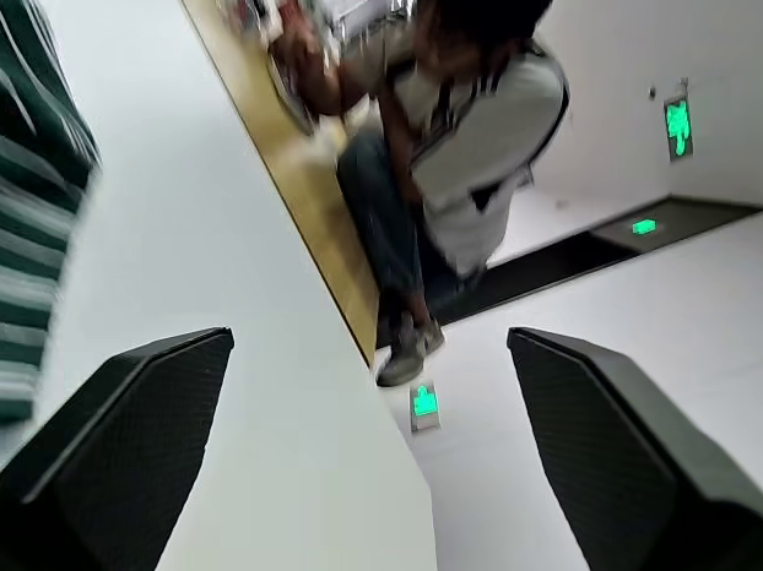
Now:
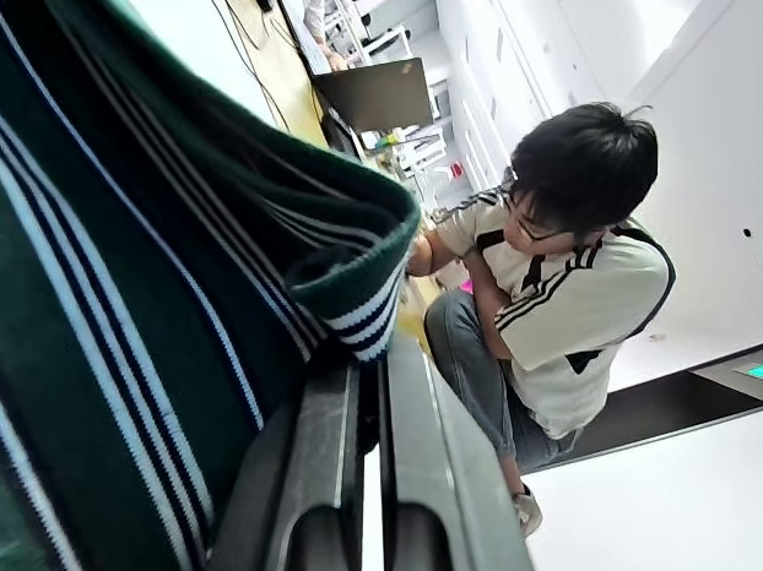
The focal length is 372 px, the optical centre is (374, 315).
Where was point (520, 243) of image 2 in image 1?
[428, 63]
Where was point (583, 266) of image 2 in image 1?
[487, 95]
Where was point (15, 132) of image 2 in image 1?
out of view
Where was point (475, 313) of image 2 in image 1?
[387, 155]
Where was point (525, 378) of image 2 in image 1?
[435, 219]
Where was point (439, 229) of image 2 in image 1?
[347, 60]
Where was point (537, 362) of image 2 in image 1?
[444, 199]
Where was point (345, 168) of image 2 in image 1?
moved
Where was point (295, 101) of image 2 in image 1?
out of view
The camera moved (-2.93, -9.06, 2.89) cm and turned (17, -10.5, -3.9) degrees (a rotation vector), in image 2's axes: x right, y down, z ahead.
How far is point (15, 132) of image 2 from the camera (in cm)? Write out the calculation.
Same point in image 1: out of view, so can't triangulate
Depth ≈ 8.2 cm
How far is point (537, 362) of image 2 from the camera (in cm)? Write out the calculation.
Same point in image 1: (444, 199)
Lens distortion: small
Without the rotation = (444, 199) rotated by (-17, 10.5, 3.9) degrees = (518, 317)
Parallax in y = 317 - 362 = -45 px
Pixels from centre = 317 - 315 = 2 px
Depth = (focal length * move down - pixels from centre * move ahead) / parallax = (372 * (-9.06) - 2 * 2.89) / (-45) = (-3370.32 - 5.78) / (-45) = -3376.1 / (-45) = 75.0 cm
